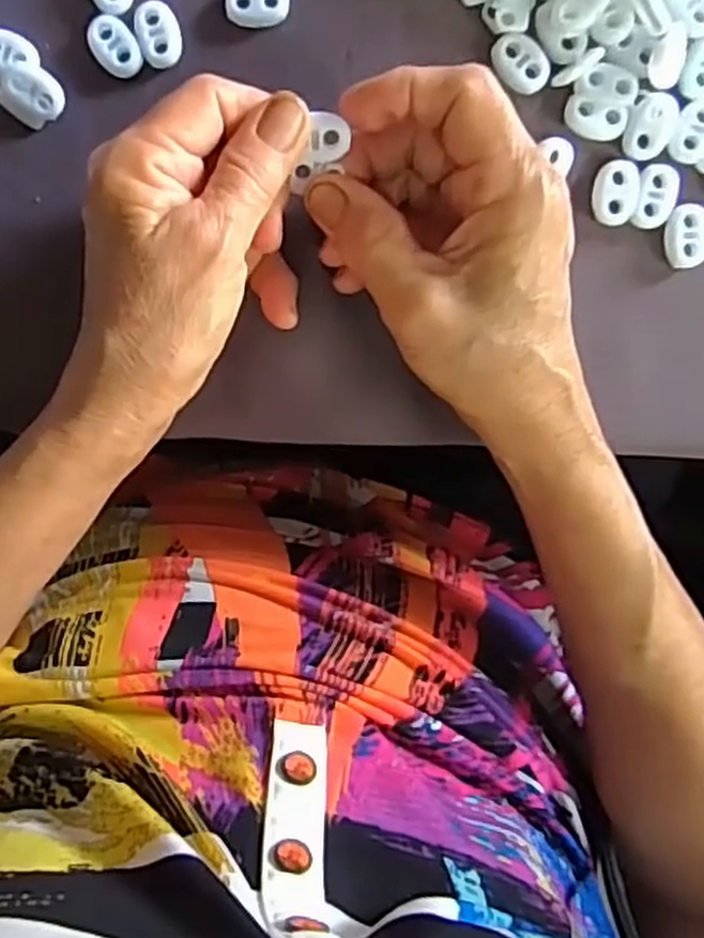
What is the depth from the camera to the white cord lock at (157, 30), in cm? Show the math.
Edges: (146, 0), (171, 68)
True size across the view ≈ 2.6 cm
Size in the image = √((171 − 146)² + (68 − 0)²) = 72 px
Focal length ≈ 810 px
Distance = focal length × true size / size in the image = 810 × 2.6 / 72 = 29.2 cm
